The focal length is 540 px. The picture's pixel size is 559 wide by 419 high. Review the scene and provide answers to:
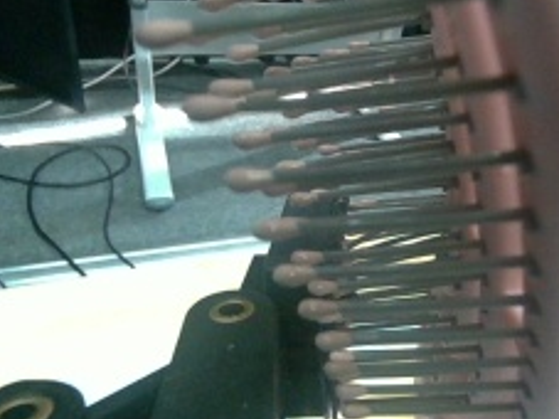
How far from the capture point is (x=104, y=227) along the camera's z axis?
53.33 inches

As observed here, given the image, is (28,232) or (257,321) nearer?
(257,321)

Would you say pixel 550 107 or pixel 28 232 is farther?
pixel 28 232

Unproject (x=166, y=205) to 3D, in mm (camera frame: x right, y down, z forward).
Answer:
(-279, -10, 1412)

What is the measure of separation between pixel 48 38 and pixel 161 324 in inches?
52.22

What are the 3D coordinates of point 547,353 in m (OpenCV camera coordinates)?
(0.031, 0.017, 0.057)

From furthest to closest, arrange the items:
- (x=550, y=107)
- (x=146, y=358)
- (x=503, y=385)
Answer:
(x=146, y=358), (x=503, y=385), (x=550, y=107)

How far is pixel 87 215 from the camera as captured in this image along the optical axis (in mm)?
1388

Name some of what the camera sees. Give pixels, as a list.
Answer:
- bristles [353,223]

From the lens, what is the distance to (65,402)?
6.7cm

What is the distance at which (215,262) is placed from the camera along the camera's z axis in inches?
16.16

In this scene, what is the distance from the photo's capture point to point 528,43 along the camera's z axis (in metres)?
0.042

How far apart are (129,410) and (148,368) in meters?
0.276

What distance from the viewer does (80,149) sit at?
160.0cm

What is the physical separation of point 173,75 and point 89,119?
400 millimetres

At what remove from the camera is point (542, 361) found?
5.8cm

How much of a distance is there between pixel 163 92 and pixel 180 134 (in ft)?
0.930

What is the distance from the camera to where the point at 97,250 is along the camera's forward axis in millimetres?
1296
